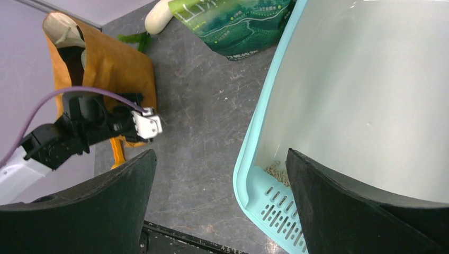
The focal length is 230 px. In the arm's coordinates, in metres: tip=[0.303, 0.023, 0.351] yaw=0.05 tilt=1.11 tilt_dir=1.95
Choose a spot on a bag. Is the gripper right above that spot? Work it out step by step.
Bag: at (239, 26)
Spot straight below the gripper: (320, 154)
Error right in the picture ~ -0.106 m
Error up in the picture ~ 0.239 m
Picture right, in the arm's axes = (cos(yaw), sin(yaw)) = (cos(0.05), sin(0.05)) = (0.999, 0.050)
Picture up, in the arm's axes = (-sin(yaw), cos(yaw)) = (-0.050, 0.999)
Move = error right * picture right + error up * picture up = -0.106 * (0.999, 0.050) + 0.239 * (-0.050, 0.999) = (-0.118, 0.233) m
New position = tip + move = (0.303, 0.023) + (-0.118, 0.233) = (0.185, 0.256) m
Length of the move = sqrt((-0.118)**2 + 0.233**2) = 0.261 m
Lined up (within 0.02 m)? 0.261 >= 0.02, so no
